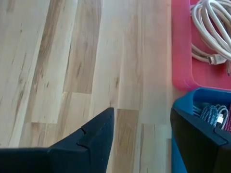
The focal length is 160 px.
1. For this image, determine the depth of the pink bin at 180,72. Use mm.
That's 258 mm.
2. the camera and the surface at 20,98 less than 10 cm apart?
no
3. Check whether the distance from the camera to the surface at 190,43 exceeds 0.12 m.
yes
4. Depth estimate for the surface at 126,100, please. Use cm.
Approximately 26.5 cm.
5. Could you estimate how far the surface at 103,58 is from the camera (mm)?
It's 274 mm away.
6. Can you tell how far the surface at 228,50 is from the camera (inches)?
The camera is 9.4 in from the surface at 228,50.
